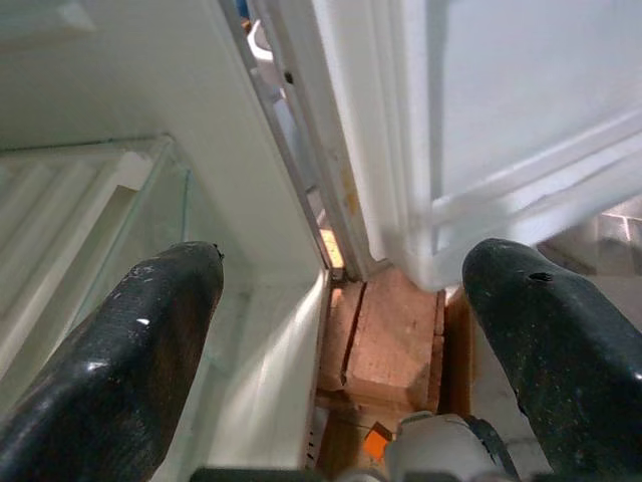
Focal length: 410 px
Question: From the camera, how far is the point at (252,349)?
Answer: 450 mm

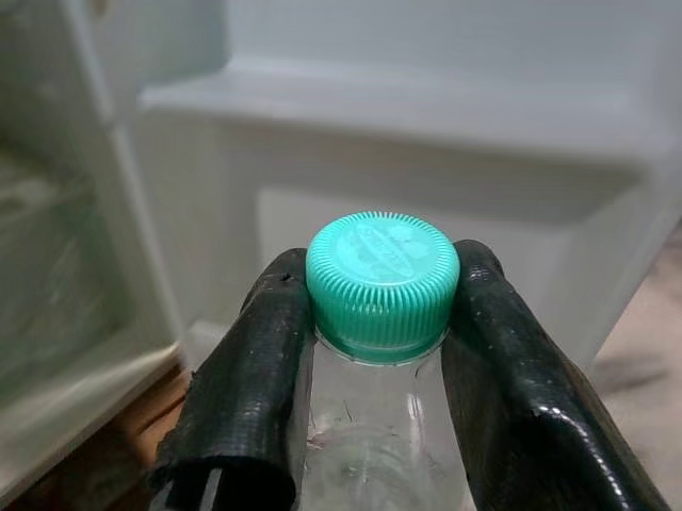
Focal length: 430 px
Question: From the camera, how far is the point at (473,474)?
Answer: 71 mm

